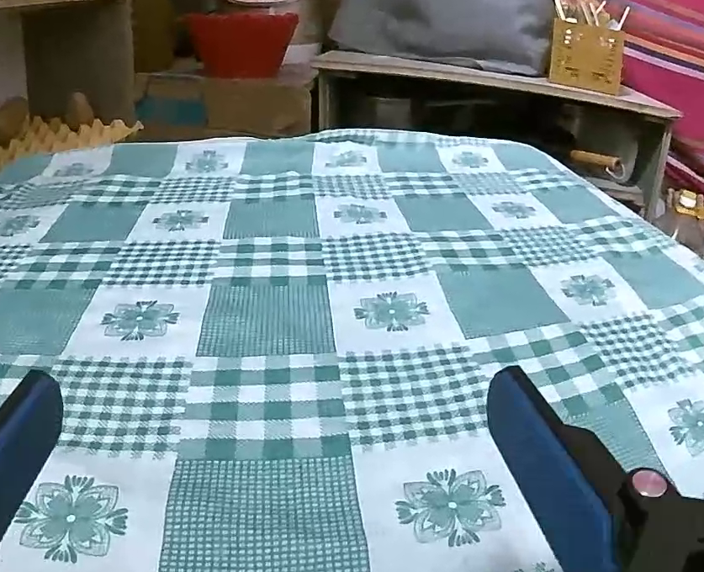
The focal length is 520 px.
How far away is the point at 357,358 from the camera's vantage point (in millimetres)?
297

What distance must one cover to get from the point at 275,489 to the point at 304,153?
0.455 m

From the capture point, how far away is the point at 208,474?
0.215m

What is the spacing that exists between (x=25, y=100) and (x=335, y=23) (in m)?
0.720

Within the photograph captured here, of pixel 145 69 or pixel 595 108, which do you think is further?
pixel 595 108

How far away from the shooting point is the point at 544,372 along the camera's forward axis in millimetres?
291

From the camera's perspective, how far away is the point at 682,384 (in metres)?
0.278

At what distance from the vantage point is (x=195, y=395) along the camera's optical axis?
25.7 centimetres

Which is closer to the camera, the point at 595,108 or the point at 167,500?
the point at 167,500

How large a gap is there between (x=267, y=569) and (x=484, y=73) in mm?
971

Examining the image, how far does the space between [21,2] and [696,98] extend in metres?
1.577

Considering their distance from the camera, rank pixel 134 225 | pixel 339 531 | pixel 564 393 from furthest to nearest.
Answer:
pixel 134 225, pixel 564 393, pixel 339 531

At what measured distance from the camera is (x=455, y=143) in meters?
0.665

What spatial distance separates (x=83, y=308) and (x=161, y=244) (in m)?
0.103

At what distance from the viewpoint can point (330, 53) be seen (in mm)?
1094

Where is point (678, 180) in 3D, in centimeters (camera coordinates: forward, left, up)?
(133.0, -100.6, 28.1)

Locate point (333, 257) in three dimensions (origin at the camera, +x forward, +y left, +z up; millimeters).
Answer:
(399, 14, 22)

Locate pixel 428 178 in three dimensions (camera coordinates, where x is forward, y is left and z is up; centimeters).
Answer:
(56.8, -8.7, 11.8)

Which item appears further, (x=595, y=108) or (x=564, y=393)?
(x=595, y=108)

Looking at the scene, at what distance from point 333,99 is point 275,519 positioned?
3.082ft

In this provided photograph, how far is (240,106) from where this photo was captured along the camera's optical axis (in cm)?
88.8

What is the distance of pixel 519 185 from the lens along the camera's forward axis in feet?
1.861

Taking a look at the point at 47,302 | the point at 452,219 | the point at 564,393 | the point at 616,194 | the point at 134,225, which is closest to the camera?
the point at 564,393
